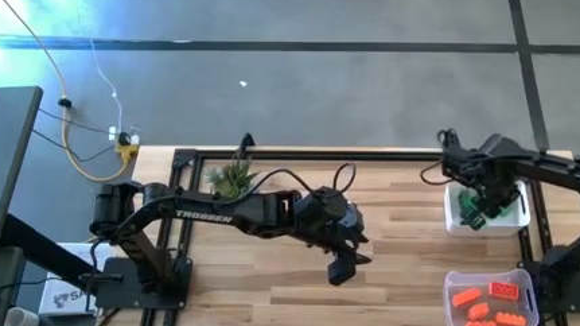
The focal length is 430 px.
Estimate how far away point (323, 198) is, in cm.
74.4
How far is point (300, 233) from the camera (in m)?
0.802
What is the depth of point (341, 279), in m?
0.821
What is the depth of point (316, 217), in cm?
75.2
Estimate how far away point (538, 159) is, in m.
0.746
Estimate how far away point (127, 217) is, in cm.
69.4
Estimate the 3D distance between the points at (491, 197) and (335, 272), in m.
0.369
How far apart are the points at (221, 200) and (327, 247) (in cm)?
22.9
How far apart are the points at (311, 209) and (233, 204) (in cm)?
13.3
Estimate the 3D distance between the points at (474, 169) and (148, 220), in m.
0.586
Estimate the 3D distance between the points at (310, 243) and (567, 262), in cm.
52.2
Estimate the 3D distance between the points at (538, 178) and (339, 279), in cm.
40.3
